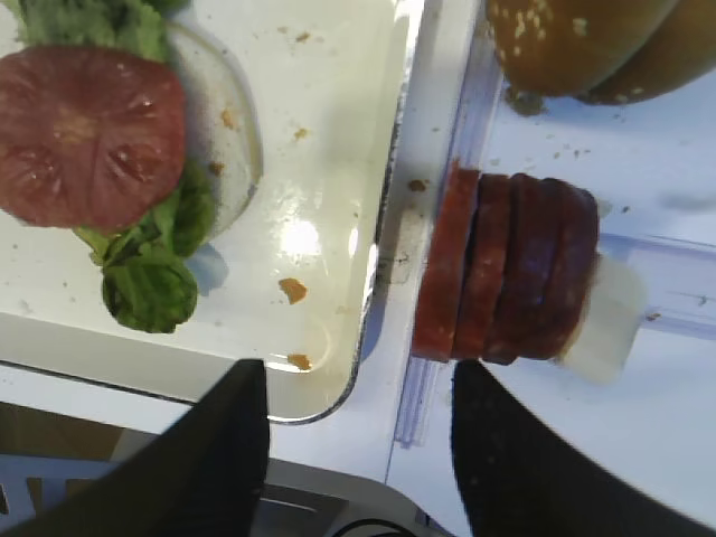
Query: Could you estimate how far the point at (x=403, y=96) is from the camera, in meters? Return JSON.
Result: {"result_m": 0.182}
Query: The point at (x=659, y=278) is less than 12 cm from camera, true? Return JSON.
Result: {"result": false}
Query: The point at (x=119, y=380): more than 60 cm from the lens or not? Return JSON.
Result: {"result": false}
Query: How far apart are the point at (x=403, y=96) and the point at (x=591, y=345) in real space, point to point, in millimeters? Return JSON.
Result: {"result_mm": 98}
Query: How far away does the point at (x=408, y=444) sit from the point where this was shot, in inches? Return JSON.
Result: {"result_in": 9.7}
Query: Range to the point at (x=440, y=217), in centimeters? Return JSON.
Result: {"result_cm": 15.6}
